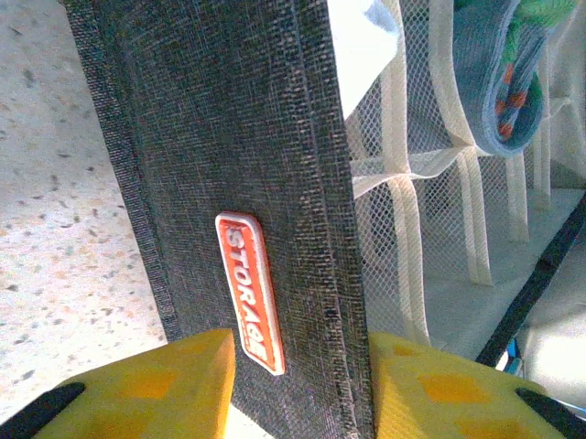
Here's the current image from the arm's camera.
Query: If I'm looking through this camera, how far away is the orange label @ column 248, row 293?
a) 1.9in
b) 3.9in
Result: b)
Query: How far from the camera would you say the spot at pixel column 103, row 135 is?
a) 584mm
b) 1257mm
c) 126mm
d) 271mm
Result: c)
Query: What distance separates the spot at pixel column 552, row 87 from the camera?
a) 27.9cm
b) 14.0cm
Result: a)
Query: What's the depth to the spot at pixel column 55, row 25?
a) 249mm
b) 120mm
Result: b)
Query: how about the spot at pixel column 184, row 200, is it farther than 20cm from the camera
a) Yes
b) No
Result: b)
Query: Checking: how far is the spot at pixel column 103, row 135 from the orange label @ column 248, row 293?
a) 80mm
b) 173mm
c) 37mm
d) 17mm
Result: a)
